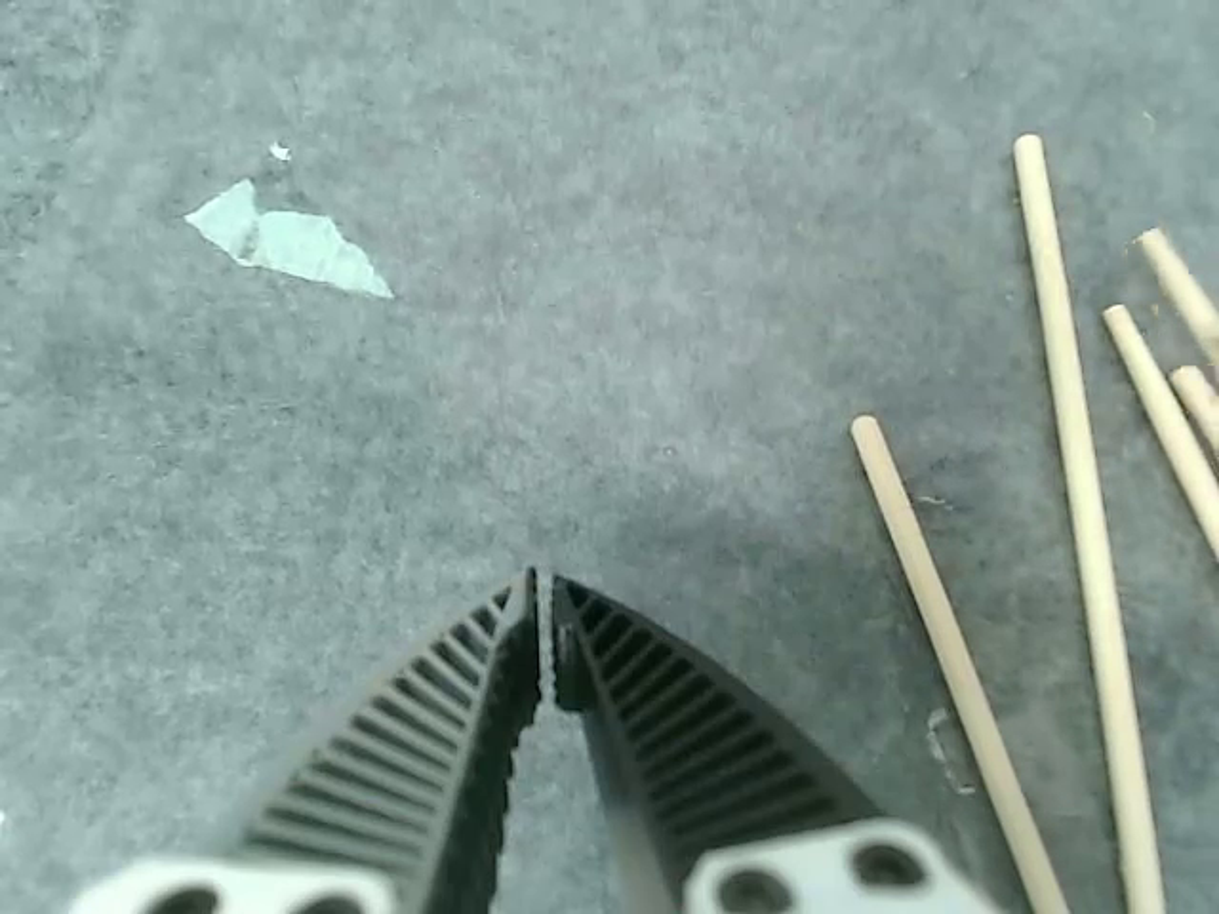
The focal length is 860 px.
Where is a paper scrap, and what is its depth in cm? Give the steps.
Pixel: (284, 237)
Edges: (204, 203), (391, 292)
Span in pixels = sqrt((391 - 204)^2 + (292 - 203)^2) = 207 px
Actual span: about 3.8 cm
Depth = focal length * actual span / span in pixels = 860 * 3.8 / 207 = 15.8 cm
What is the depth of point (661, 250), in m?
0.163
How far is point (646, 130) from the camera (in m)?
0.166
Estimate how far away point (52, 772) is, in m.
0.145
